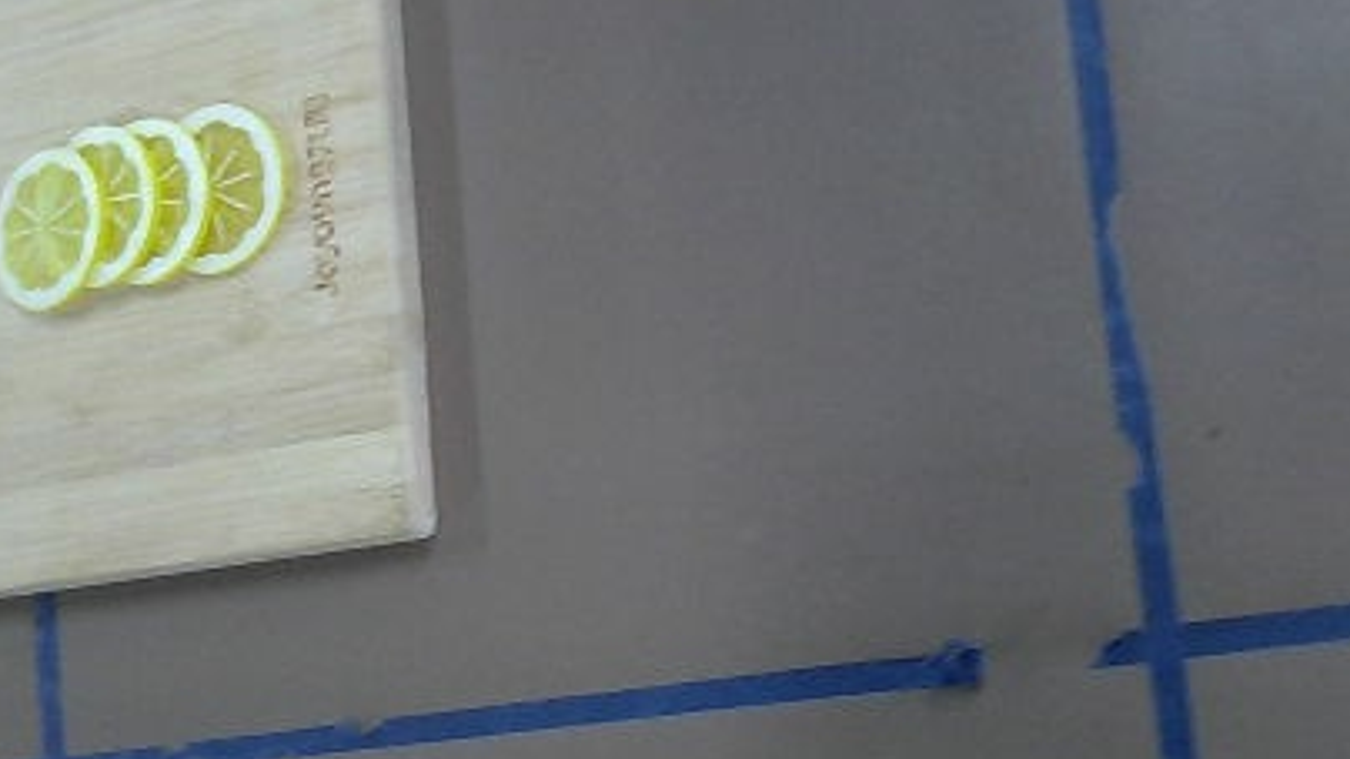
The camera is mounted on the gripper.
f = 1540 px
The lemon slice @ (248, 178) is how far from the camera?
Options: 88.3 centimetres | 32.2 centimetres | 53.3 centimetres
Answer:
53.3 centimetres
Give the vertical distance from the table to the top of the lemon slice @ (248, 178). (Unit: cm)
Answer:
1.8 centimetres
